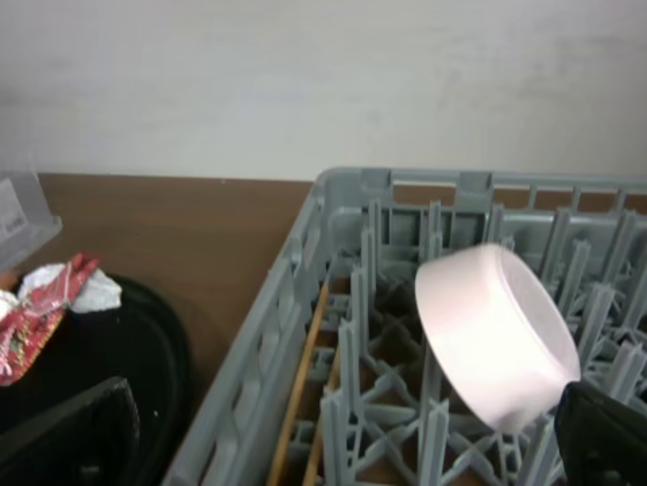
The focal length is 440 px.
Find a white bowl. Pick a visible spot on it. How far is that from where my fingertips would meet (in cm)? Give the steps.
Where the fingertips would meet: at (338, 402), depth: about 9.5 cm
White bowl: at (500, 342), depth: about 23.3 cm
Forward = object depth - fingertip depth = 23.3 - 9.5 = 13.8 cm
Right of the fingertips: about 8.6 cm
Down from the fingertips: about 1.9 cm
Distance = sqrt(forward^2 + right^2 + down^2) = sqrt(13.8^2 + 8.6^2 + 1.9^2) = 16.4 cm
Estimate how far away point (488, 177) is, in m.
0.42
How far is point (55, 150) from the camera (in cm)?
71.3
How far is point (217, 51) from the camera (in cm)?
58.9
